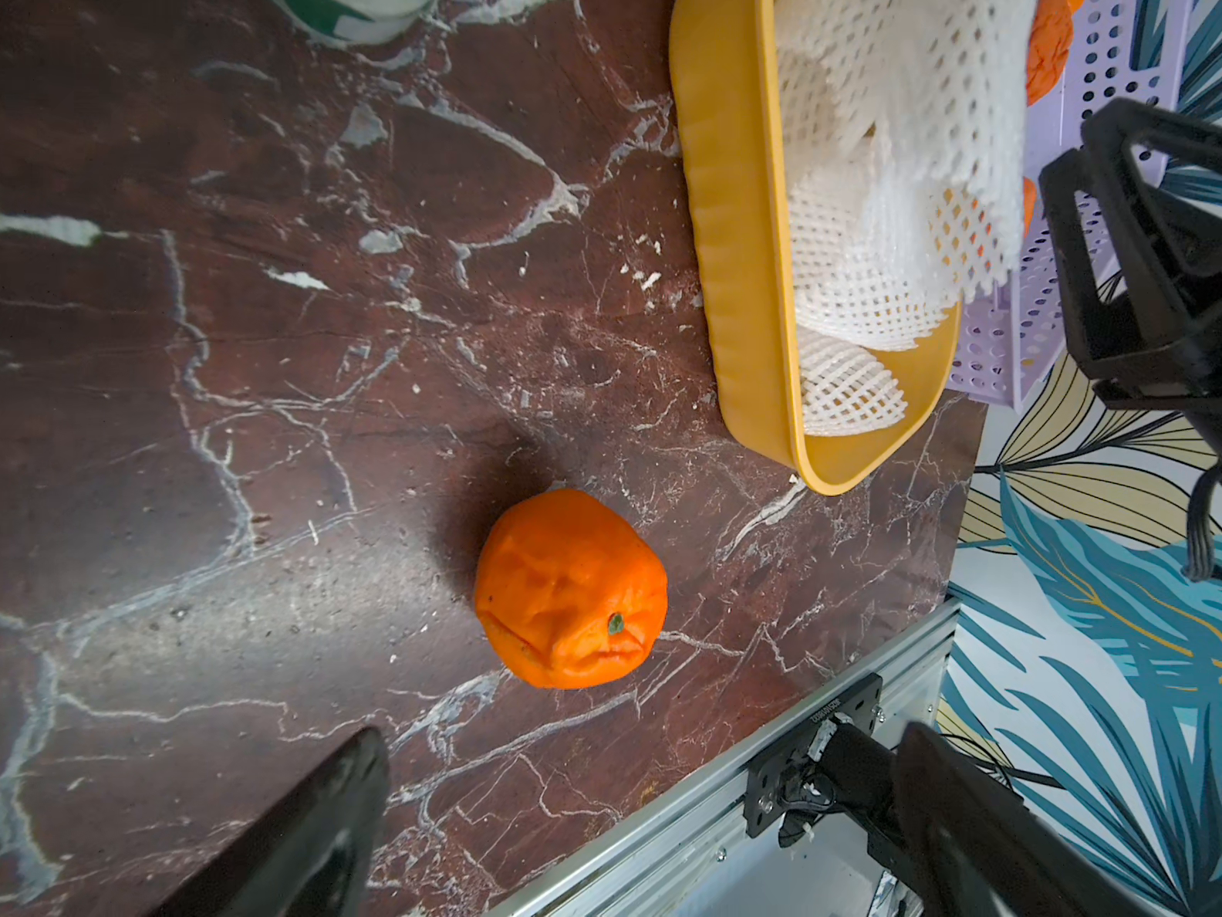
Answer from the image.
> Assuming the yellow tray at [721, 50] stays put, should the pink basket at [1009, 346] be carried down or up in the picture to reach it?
up
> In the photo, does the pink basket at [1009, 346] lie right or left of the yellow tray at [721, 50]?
right
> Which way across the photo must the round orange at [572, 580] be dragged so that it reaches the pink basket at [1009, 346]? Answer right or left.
right
